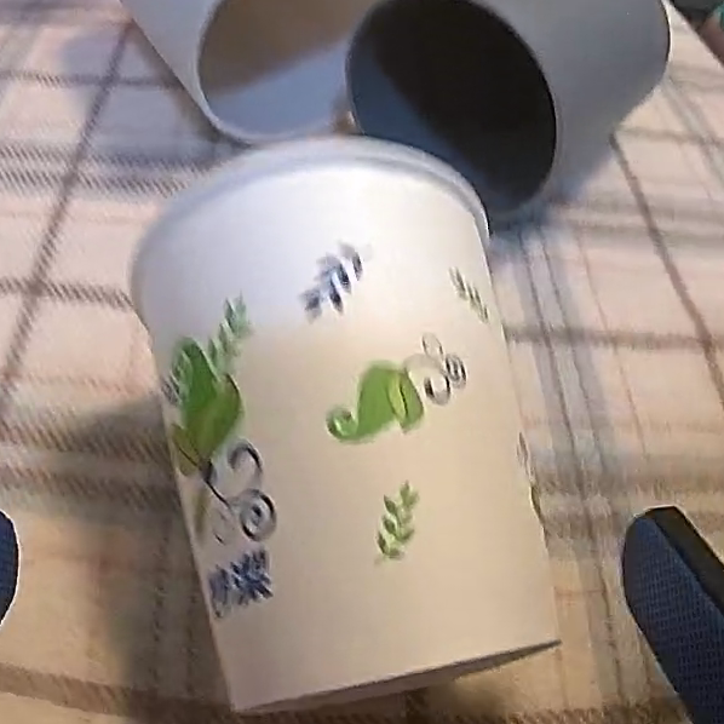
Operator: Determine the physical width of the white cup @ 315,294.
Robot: about 5.5 cm
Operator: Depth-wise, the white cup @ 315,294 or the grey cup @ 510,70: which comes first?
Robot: the white cup
